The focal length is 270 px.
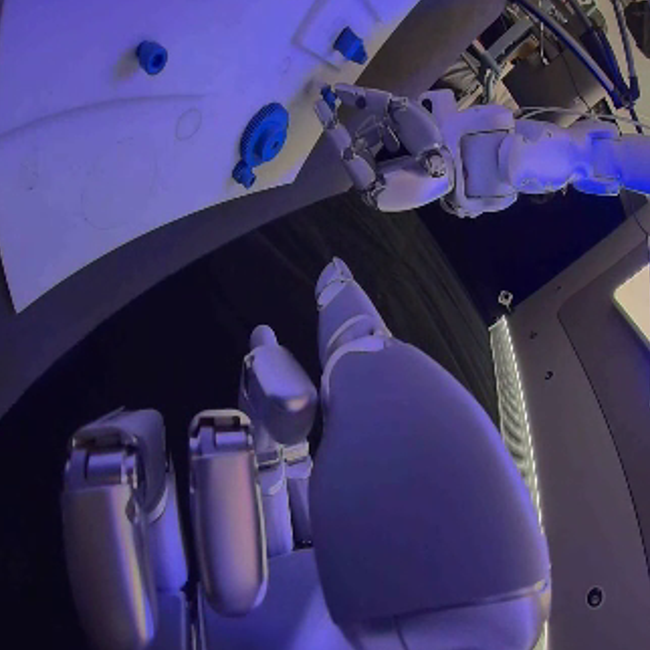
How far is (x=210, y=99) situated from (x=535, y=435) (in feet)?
8.105

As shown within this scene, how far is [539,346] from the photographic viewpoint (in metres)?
2.187

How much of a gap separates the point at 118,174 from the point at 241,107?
11.6 centimetres

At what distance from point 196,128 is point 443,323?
1.858 meters

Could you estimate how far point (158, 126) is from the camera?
0.523 feet

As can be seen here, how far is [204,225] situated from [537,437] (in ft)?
7.896

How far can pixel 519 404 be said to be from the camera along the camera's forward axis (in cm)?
198.8

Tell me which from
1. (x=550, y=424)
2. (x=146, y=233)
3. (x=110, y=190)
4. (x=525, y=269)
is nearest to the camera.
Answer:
(x=110, y=190)

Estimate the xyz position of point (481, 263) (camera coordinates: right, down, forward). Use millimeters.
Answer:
(1765, -620, 2805)

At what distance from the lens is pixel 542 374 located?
1.985m

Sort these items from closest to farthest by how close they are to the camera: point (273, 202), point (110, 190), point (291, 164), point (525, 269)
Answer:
point (110, 190) < point (291, 164) < point (273, 202) < point (525, 269)

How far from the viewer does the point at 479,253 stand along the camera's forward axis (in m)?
2.772

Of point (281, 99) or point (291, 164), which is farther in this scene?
point (291, 164)

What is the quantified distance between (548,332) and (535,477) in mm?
1298

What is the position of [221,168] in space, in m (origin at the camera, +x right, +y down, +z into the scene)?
(-0.106, -0.132, 0.258)

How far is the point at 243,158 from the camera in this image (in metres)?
0.265

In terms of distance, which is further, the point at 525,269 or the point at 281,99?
the point at 525,269

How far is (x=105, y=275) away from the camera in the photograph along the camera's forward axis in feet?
0.691

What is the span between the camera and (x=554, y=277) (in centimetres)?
249.4

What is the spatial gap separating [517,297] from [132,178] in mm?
3586

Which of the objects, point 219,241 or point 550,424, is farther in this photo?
point 550,424

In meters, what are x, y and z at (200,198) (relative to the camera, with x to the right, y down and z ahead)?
(-0.129, -0.110, 0.264)

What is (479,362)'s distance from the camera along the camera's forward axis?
7.153 ft
